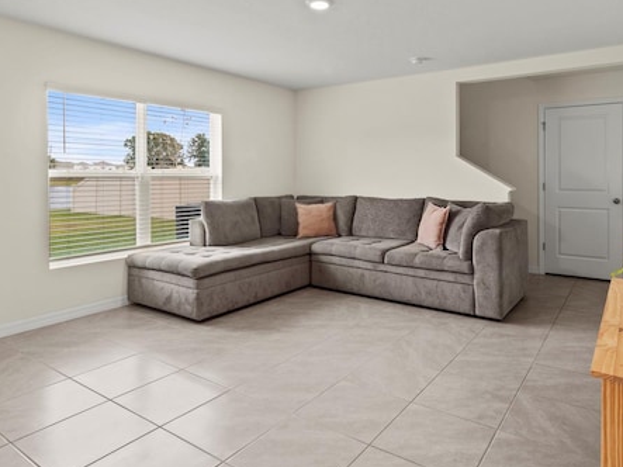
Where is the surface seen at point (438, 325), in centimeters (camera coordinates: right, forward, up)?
(98, 361, -71)

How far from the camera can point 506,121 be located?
18.5ft

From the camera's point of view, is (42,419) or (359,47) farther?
(359,47)

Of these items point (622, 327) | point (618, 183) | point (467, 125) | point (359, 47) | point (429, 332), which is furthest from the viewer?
point (467, 125)

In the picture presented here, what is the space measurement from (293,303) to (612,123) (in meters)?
3.92

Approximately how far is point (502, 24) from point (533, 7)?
35 centimetres

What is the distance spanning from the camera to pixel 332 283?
15.6 feet

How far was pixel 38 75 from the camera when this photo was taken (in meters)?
3.62

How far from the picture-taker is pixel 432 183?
16.9ft

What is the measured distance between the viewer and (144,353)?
10.1 ft

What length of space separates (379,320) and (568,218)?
299cm

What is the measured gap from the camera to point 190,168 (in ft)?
16.3

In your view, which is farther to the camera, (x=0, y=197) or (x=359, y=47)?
(x=359, y=47)

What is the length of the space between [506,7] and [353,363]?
8.43ft

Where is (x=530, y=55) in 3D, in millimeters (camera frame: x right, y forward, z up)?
(2043, 4310, 1655)

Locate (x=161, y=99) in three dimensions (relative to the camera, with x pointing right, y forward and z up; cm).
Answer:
(-143, 451, 128)

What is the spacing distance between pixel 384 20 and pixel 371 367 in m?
2.44

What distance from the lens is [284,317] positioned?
3.87 metres

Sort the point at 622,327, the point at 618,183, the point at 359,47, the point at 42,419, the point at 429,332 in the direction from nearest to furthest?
the point at 622,327, the point at 42,419, the point at 429,332, the point at 359,47, the point at 618,183

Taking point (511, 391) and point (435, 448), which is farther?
point (511, 391)

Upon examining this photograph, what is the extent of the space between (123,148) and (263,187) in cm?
186

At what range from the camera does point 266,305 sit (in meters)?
4.23

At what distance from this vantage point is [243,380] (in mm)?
2640
